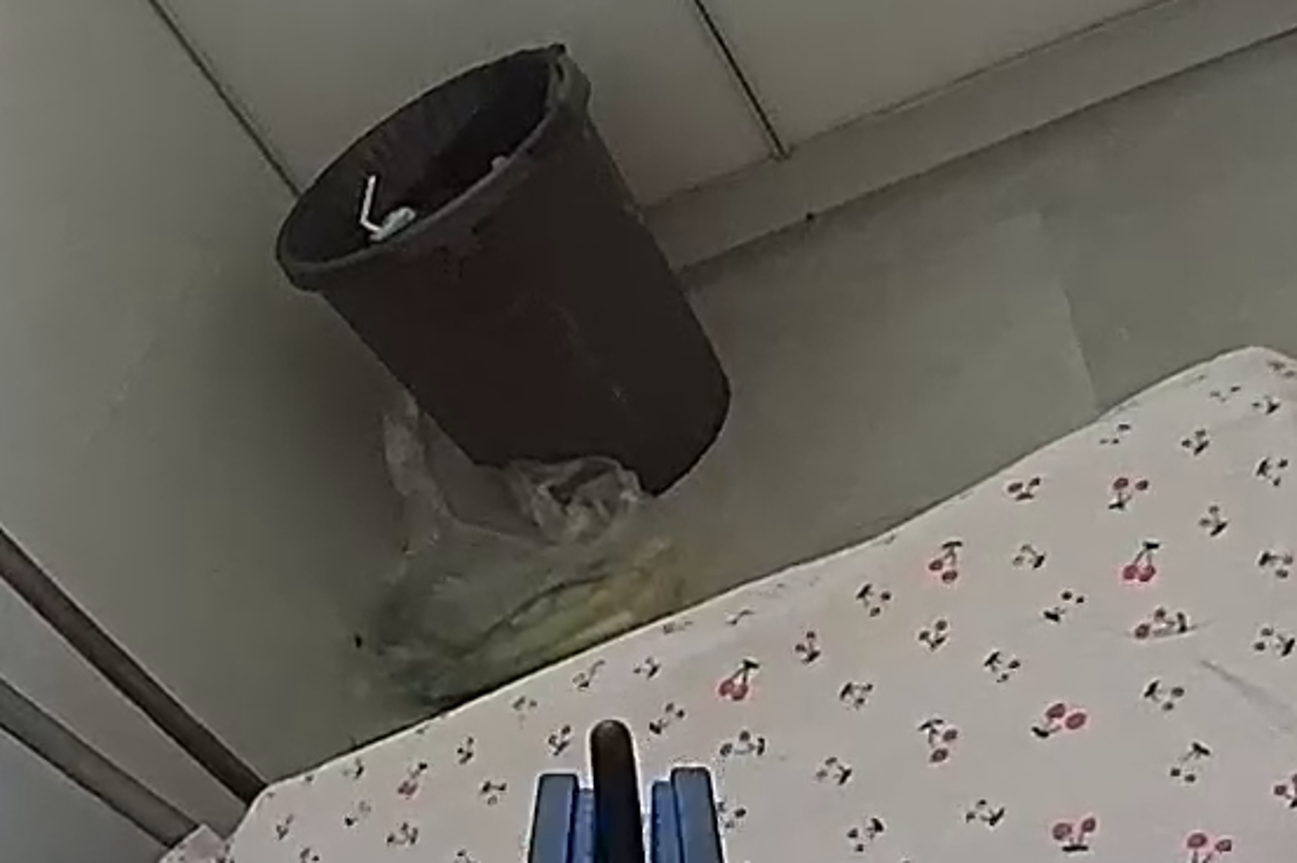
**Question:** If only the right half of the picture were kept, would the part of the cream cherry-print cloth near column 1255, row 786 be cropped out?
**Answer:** No.

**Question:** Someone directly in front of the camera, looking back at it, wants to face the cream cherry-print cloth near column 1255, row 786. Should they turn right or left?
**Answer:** Left.

